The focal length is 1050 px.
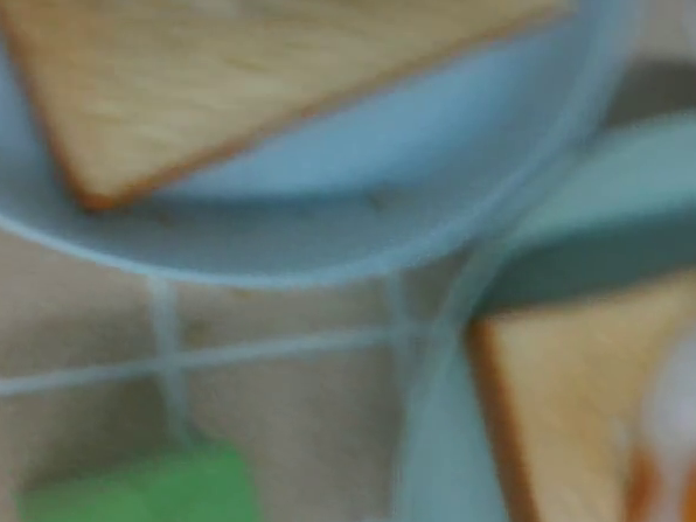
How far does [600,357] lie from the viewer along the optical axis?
0.224 m

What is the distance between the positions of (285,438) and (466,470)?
0.133 feet

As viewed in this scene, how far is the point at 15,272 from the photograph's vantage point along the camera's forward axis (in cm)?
20.8

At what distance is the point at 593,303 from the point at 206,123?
0.090 metres

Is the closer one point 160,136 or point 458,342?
point 160,136

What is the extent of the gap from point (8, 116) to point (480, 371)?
104 millimetres

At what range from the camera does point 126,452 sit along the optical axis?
211 millimetres

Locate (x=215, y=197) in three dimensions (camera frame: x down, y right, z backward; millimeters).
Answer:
(-13, -27, -220)

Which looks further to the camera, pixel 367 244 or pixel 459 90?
pixel 459 90

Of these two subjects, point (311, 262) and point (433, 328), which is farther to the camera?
point (433, 328)

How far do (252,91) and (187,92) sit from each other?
13 mm

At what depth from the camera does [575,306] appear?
0.225 metres

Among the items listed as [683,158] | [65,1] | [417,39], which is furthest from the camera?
[683,158]

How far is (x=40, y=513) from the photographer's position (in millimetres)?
177

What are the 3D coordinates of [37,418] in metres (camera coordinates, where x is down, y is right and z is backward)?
(0.029, -0.057, -0.206)

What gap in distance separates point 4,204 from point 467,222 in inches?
3.49

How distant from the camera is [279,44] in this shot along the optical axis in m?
0.214

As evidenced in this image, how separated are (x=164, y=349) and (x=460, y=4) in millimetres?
96

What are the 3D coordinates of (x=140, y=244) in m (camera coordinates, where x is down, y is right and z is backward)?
(-0.003, -0.038, -0.203)

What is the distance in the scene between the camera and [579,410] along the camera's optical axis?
22.1 cm

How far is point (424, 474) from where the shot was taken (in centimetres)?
22.0

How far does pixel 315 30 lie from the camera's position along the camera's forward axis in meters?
0.217

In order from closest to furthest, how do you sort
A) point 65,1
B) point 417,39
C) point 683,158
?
point 65,1 < point 417,39 < point 683,158
